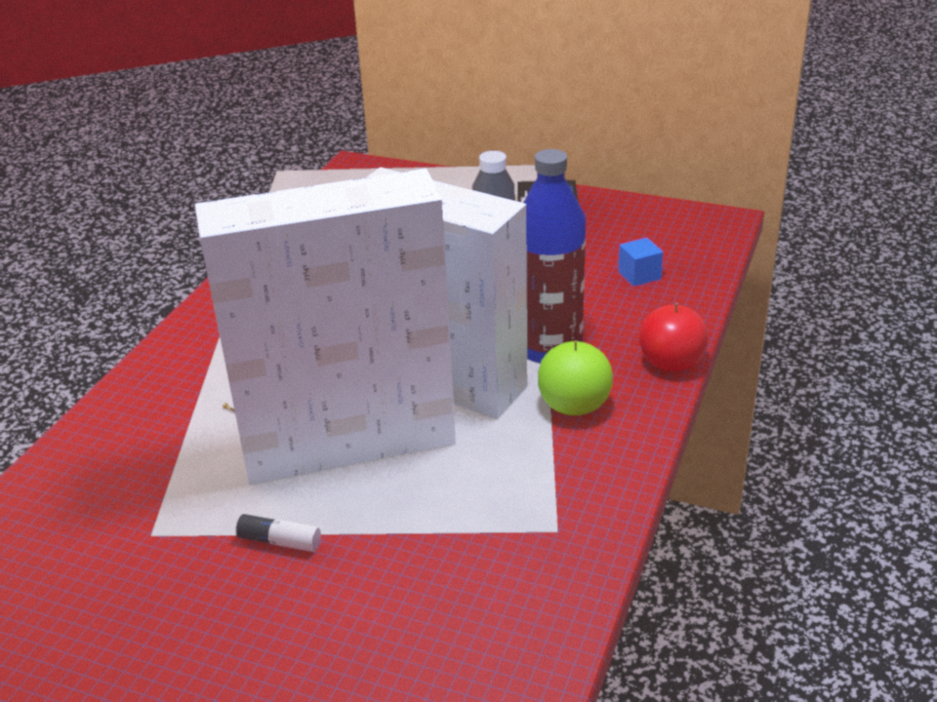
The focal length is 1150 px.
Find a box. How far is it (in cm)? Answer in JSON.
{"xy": [333, 321], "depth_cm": 96.8}
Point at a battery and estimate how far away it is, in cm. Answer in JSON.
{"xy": [278, 532], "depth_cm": 96.7}
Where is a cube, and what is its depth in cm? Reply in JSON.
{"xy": [640, 261], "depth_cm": 127.7}
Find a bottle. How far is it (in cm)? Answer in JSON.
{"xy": [553, 258], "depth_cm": 110.4}
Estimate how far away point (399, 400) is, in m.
1.034
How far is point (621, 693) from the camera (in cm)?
158.1
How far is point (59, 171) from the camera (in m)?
2.968
